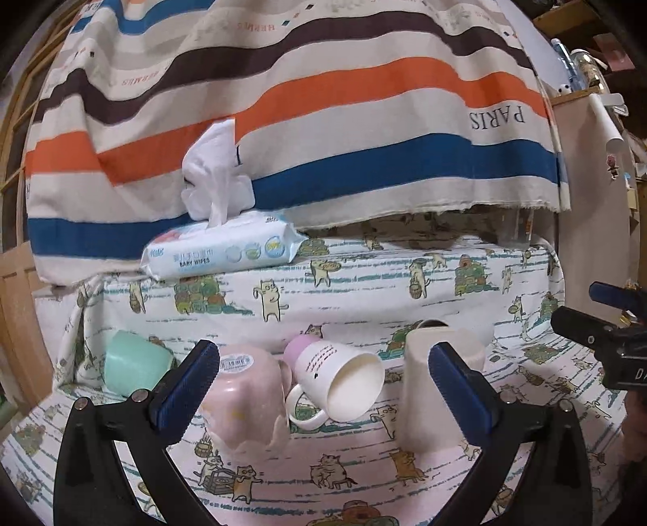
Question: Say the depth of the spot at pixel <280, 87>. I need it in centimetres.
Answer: 30.1

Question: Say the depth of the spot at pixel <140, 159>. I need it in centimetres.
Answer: 26.9

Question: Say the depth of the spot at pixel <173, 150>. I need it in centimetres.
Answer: 28.8

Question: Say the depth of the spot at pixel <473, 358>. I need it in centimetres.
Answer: 15.1

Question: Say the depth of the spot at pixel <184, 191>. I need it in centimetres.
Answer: 29.7

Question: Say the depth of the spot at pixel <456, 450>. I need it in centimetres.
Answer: 15.8

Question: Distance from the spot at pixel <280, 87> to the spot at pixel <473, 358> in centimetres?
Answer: 41.4

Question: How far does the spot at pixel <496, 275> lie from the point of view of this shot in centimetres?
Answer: 34.6

